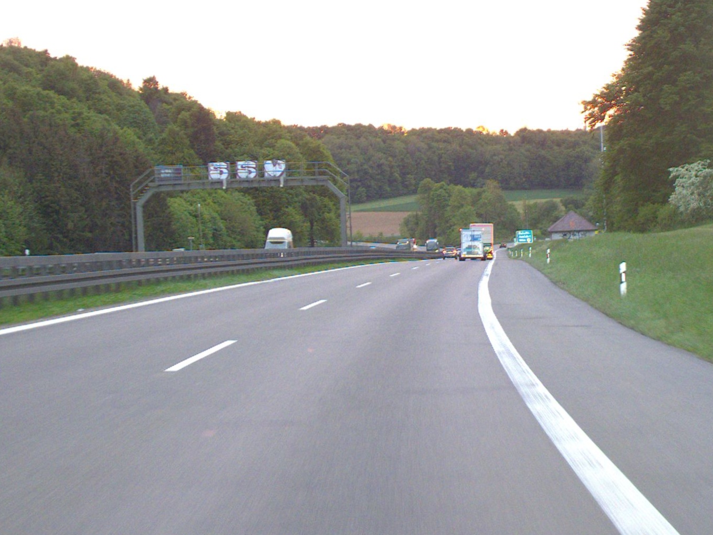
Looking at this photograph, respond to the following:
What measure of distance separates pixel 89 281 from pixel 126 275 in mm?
4213

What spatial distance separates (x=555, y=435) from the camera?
1437 cm

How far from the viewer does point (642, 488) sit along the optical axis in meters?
11.4

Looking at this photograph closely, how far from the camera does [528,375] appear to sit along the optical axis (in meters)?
20.8

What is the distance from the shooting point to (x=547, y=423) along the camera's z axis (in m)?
15.3

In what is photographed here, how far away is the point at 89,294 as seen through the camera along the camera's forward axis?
4098 centimetres

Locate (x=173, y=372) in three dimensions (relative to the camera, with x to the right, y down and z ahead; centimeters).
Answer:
(-209, 118, 2072)

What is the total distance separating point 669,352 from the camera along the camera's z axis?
2508 cm

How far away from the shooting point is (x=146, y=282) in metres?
47.6

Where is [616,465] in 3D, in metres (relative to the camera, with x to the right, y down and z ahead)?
(1.80, 1.36, 12.53)

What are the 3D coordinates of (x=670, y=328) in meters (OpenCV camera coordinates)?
(5.07, 0.98, 29.21)

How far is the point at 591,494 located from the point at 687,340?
51.5 feet

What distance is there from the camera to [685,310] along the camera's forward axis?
3147cm

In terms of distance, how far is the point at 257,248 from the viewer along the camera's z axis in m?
66.8
